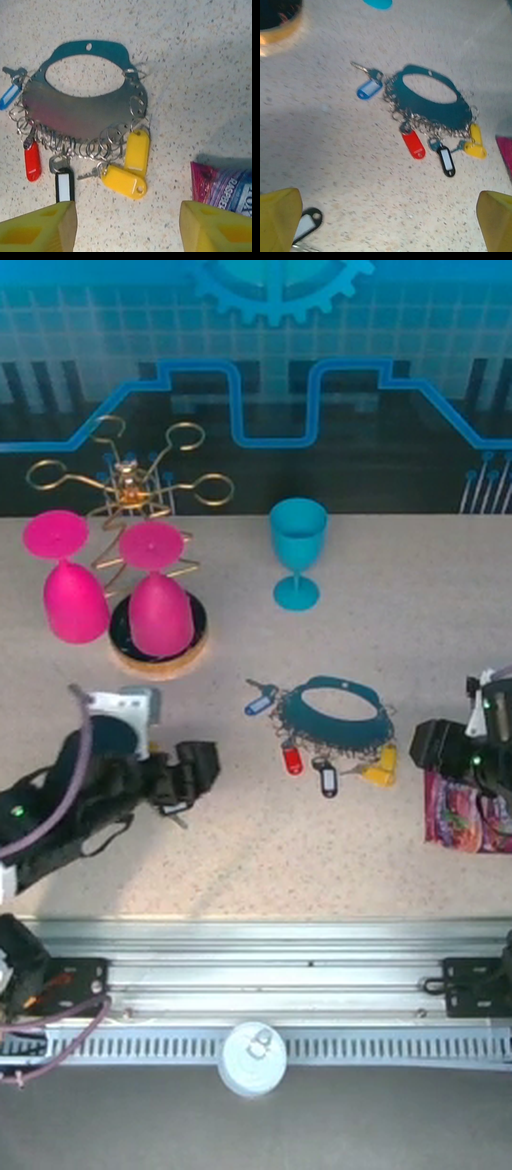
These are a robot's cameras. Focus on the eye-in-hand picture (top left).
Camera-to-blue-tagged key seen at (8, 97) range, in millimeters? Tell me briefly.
It's about 310 millimetres away.

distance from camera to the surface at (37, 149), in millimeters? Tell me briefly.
Around 272 millimetres.

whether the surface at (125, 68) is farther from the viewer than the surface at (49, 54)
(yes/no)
no

